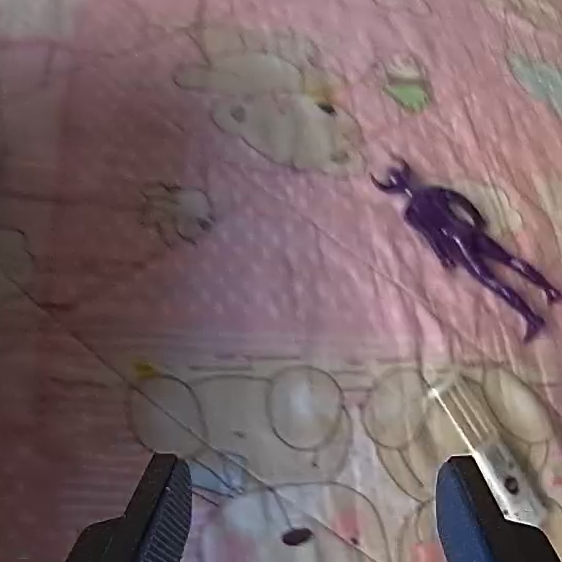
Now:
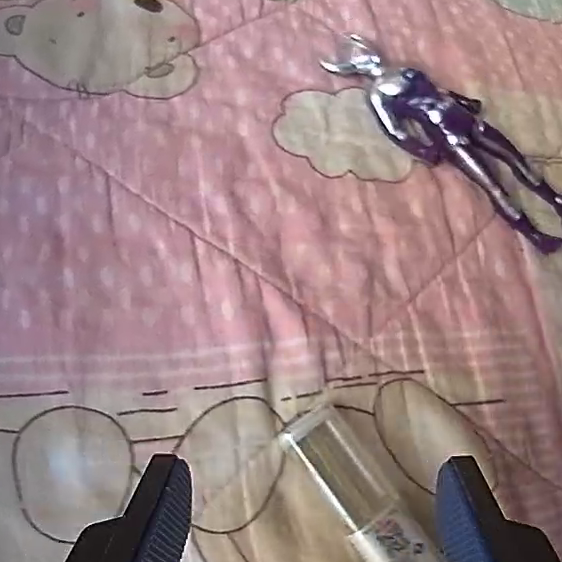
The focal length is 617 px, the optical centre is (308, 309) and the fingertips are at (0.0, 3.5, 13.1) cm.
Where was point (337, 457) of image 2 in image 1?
[461, 408]
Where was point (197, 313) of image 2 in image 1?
[377, 316]
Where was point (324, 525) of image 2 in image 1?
[452, 447]
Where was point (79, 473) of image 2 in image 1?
[309, 407]
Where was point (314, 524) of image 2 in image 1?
[446, 447]
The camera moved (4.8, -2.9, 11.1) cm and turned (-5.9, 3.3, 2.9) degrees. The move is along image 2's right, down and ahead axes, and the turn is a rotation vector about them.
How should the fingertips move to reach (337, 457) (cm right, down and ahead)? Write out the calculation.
Same point in image 1: (461, 408)
Lens distortion: small
Corrected for the turn = (461, 408) rotated by (5.9, -3.3, -2.9) degrees = (425, 336)
Shift in y = 336 - 457 = -121 px
Pixels from centre = 336 - 309 = 27 px
Depth = (focal length * move down - pixels from centre * move ahead) / shift = (617 * (-2.9) - 27 * 11.1) / (-121) = (-1789.3 - 299.7) / (-121) = -2089 / (-121) = 17.3 cm
Right of the camera = (x - centre x) * depth / focal length = (337 - 308) * 17.3 / 617 = 0.8 cm
Down from the camera = (y - centre y) * depth / focal length = (457 - 309) * 17.3 / 617 = 4.1 cm
From the fingertips = (right, down, depth) - fingertips = (0.8, 4.1, 17.3) - (0.0, 3.5, 13.1) = (0.8, 0.6, 4.2) cm
Would the fingertips close on that exact spot? no
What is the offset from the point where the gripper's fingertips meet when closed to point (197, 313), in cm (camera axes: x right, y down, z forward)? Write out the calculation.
Same point in image 1: (377, 316)
Lens distortion: small
Corrected for the turn = (377, 316) rotated by (5.9, -3.3, -2.9) degrees = (340, 250)
Shift in x = 340 - 197 = 143 px
Pixels from centre = 340 - 308 = 32 px
Depth = (focal length * move right - pixels from centre * move ahead) / shift = (617 * 4.8 - 32 * 11.1) / 143 = (2961.6 - 355.2) / 143 = 2606.4 / 143 = 18.2 cm
Right of the camera = (x - centre x) * depth / focal length = (197 - 308) * 18.2 / 617 = -3.3 cm
Down from the camera = (y - centre y) * depth / focal length = (313 - 309) * 18.2 / 617 = 0.1 cm
From the fingertips = (right, down, depth) - fingertips = (-3.3, 0.1, 18.2) - (0.0, 3.5, 13.1) = (-3.3, -3.4, 5.1) cm
Would the fingertips close on that exact spot? no
